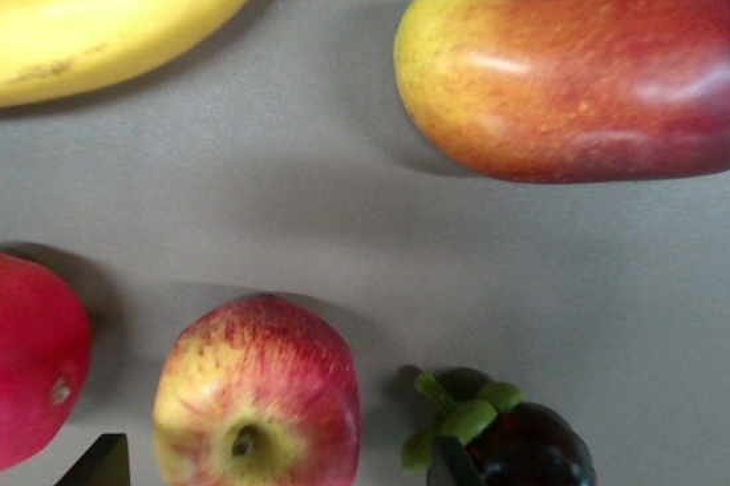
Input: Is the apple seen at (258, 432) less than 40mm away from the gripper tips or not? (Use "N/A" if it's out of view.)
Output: yes
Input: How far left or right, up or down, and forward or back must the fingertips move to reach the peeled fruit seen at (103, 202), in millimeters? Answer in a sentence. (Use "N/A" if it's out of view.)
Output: N/A
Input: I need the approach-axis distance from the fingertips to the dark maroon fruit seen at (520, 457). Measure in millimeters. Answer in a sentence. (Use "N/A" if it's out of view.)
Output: The remaining forward travel before the fingers are even with the dark maroon fruit seen at (520, 457) is 9mm.
